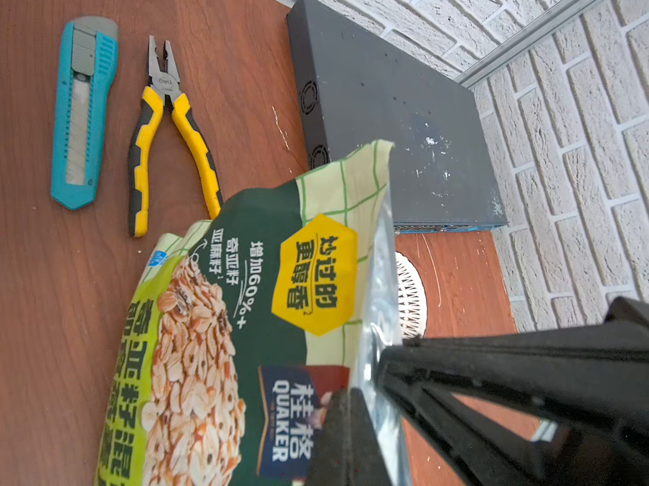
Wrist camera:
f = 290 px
Input: By how much, and which way, is the teal utility knife at x=82, y=111 off to the side of the gripper? In mm, please.
Output: 209 to the left
Input: Which one, up or down in the camera frame, makes the tool point straight at the teal utility knife at x=82, y=111?
Output: up
Input: Which direction, left or right, aligns the end effector with the pouch at x=254, y=324?
Output: left
Input: How far from the camera would you say the pouch at x=254, y=324 is? In mm, please. Digits only.
Output: 137
